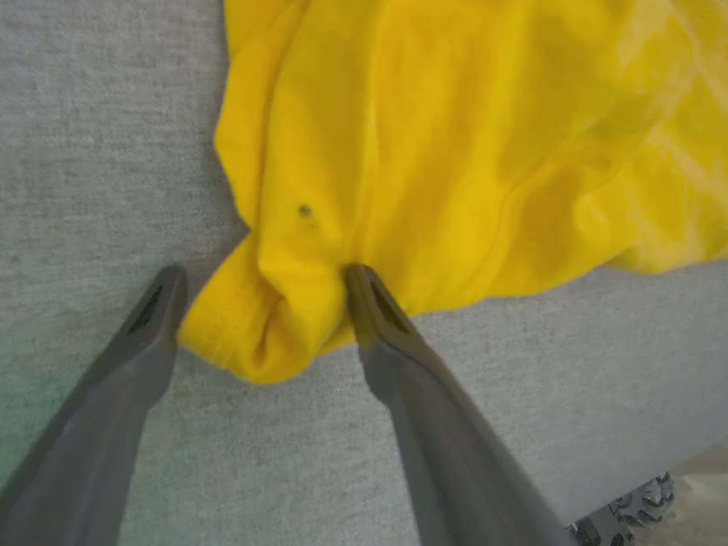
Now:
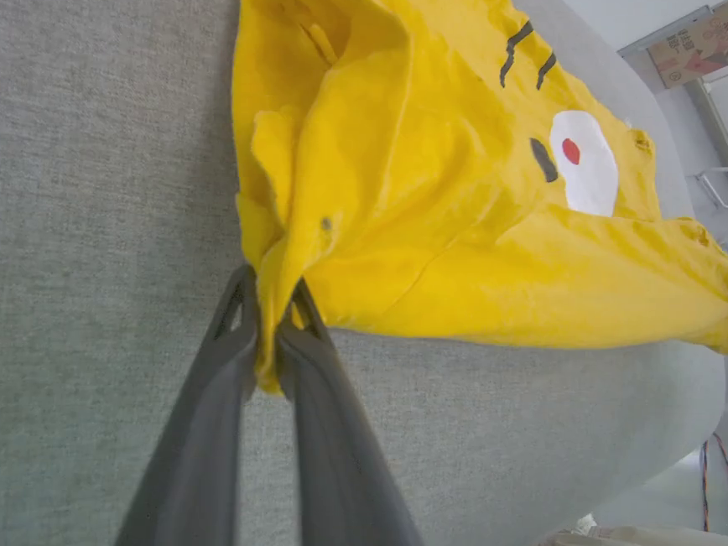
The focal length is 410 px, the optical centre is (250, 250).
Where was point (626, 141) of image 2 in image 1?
out of view
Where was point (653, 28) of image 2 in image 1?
out of view
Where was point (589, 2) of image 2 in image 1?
out of view
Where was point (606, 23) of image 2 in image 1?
out of view
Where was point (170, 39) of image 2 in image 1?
out of view
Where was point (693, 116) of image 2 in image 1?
out of view
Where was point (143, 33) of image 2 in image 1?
out of view
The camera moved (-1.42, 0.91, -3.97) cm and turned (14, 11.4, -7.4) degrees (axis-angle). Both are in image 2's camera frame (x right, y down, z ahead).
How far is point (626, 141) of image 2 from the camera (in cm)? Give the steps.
Same point in image 1: out of view, so can't triangulate
Estimated depth ≈ 34.3 cm
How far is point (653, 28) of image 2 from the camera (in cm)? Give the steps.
Same point in image 1: out of view, so can't triangulate
Estimated depth ≈ 125.5 cm
